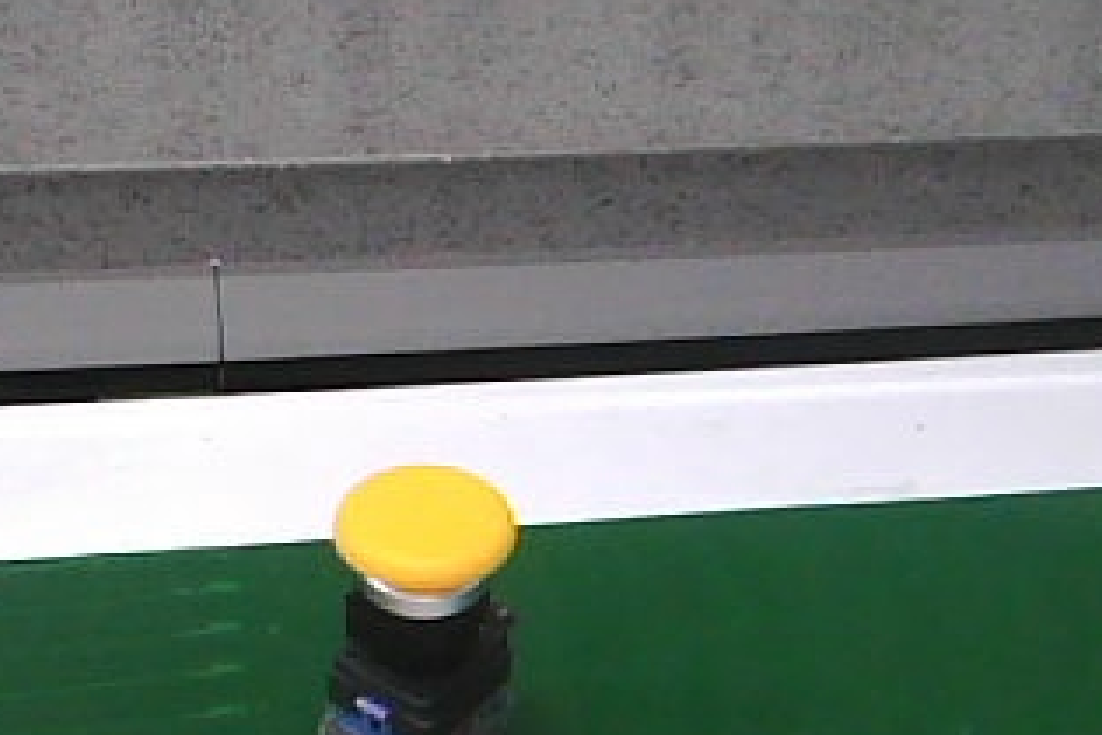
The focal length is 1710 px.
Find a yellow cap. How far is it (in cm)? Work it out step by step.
Position in the image: (418, 526)
Edges: (337, 530), (516, 530)
Apparent span = 516 − 337 = 179 px
Real span ≈ 3.7 cm
Distance = focal length × real span / apparent span = 1710 × 3.7 / 179 = 35.3 cm
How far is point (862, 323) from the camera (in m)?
0.643
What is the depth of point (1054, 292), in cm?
63.8
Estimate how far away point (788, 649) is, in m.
0.432
